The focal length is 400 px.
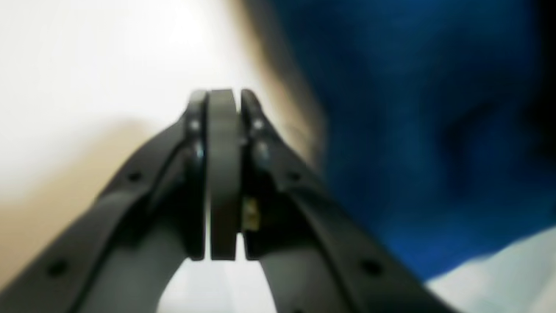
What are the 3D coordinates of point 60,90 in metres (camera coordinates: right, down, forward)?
(-0.079, -0.024, 0.135)

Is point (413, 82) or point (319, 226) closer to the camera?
point (319, 226)

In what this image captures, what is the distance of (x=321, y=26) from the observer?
155mm

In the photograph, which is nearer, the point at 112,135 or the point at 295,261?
the point at 295,261

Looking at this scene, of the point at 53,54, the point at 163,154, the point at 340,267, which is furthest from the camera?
the point at 53,54

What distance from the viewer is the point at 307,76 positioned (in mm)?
156

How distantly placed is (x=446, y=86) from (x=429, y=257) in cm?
6.9

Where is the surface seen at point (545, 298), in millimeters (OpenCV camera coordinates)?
(116, 62, 196)

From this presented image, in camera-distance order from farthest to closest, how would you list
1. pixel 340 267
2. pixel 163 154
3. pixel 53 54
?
1. pixel 53 54
2. pixel 163 154
3. pixel 340 267

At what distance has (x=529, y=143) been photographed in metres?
0.185

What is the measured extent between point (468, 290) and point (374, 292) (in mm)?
149

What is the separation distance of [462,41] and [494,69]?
1.9cm

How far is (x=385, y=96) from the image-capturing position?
6.29 inches

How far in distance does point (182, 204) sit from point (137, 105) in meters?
0.066

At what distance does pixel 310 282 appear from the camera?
7.5 cm

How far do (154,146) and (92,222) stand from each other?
0.028m

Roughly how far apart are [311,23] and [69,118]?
0.098 metres

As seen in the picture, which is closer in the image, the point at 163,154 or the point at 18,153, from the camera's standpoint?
the point at 163,154

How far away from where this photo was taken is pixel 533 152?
0.185 meters

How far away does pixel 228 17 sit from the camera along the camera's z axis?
0.148m

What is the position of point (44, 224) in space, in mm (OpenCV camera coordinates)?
(-87, 26, 139)

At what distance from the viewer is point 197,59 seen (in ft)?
0.480

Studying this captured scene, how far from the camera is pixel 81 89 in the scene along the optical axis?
0.137m
